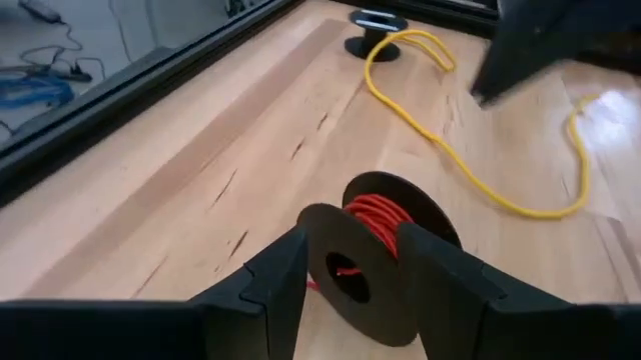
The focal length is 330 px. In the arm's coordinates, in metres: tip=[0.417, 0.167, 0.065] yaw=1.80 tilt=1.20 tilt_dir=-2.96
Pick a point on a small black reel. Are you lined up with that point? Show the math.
Small black reel: at (379, 23)
Where the gripper would land if lowered straight down: (327, 325)
Error right in the picture ≈ 0.049 m
Error up in the picture ≈ 0.302 m
Picture right, in the arm's axes = (cos(yaw), sin(yaw)) = (cos(1.80), sin(1.80)) = (-0.227, 0.974)
Picture up, in the arm's axes = (-sin(yaw), cos(yaw)) = (-0.974, -0.227)
Move = error right × picture right + error up × picture up = 0.049 × (-0.227, 0.974) + 0.302 × (-0.974, -0.227) = (-0.305, -0.021) m
Target = tip + move = (0.417, 0.167) + (-0.305, -0.021) = (0.112, 0.146) m
Distance to move = √((-0.305)² + (-0.021)²) = 0.306 m
Lined up (within 0.02 m)? 0.306 ≥ 0.02, so no
